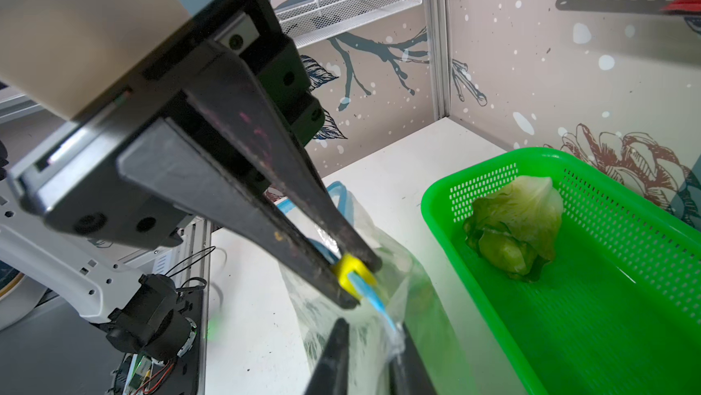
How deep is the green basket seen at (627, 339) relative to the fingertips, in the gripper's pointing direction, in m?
That'd be 0.159m.
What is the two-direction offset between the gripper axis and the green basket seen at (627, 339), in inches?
Move the gripper 12.6in to the right and 9.2in down.
